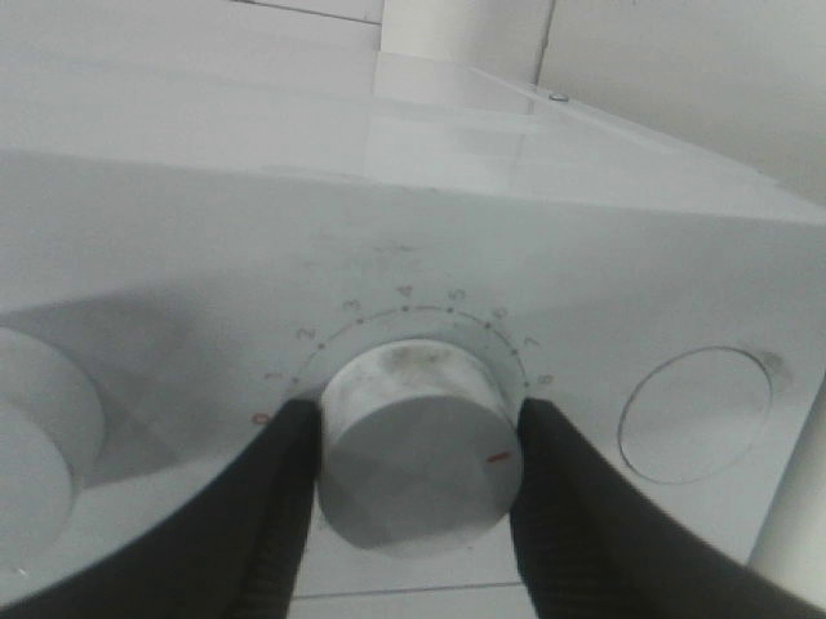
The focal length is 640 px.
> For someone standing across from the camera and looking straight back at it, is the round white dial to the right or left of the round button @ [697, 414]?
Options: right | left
right
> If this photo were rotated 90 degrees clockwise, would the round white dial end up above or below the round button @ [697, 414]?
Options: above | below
above
